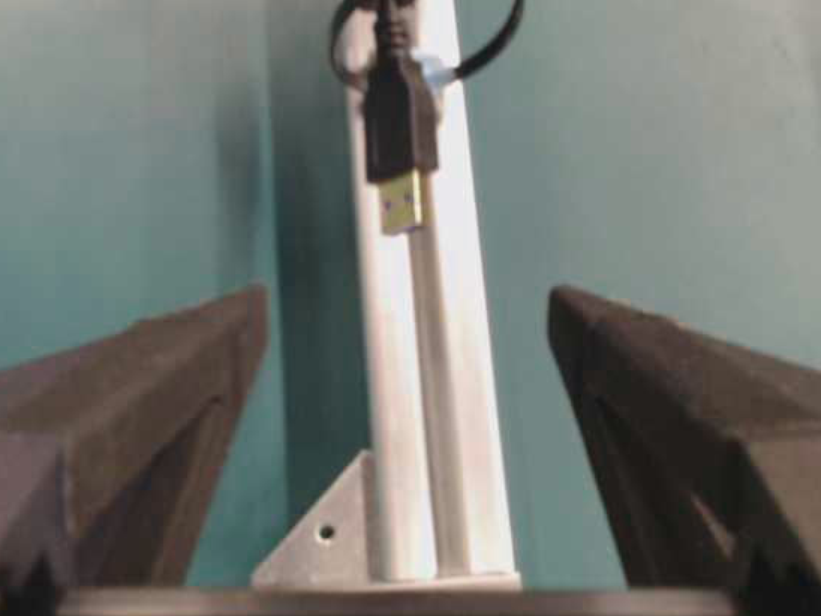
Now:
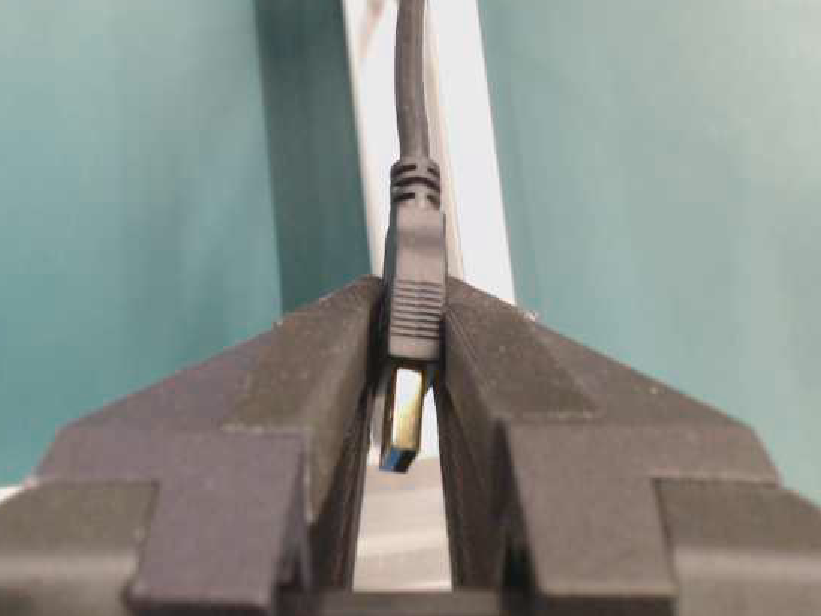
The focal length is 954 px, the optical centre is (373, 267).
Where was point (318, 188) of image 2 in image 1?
[323, 339]
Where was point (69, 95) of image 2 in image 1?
[101, 248]
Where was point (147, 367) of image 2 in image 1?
hidden
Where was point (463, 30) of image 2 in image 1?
[458, 209]
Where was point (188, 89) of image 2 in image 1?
[208, 246]
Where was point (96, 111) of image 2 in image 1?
[125, 263]
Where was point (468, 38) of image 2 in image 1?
[462, 215]
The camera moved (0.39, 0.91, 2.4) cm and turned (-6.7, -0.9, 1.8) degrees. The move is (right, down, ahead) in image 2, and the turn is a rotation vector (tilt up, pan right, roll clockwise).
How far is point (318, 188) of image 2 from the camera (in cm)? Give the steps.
Match in image 1: (323, 339)
Lens distortion: small
Corrected for the turn = (323, 339) rotated by (6.7, 0.9, -1.8) degrees = (339, 229)
Parallax in y = 229 − 188 = 41 px
Pixels from centre = 229 − 267 = -38 px
Depth = (focal length × move down − pixels from centre × move ahead) / parallax = (954 × 0.91 − (-38) × 2.4) / 41 = (868.14 − (-91.2)) / 41 = 959.34 / 41 = 23.4 cm
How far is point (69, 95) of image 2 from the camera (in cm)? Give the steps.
Match in image 1: (101, 248)
Lens distortion: small
Corrected for the turn = (101, 248) rotated by (6.7, 0.9, -1.8) degrees = (113, 144)
Parallax in y = 144 − 95 = 49 px
Pixels from centre = 144 − 267 = -123 px
Depth = (focal length × move down − pixels from centre × move ahead) / parallax = (954 × 0.91 − (-123) × 2.4) / 49 = (868.14 − (-295.2)) / 49 = 1163.34 / 49 = 23.7 cm
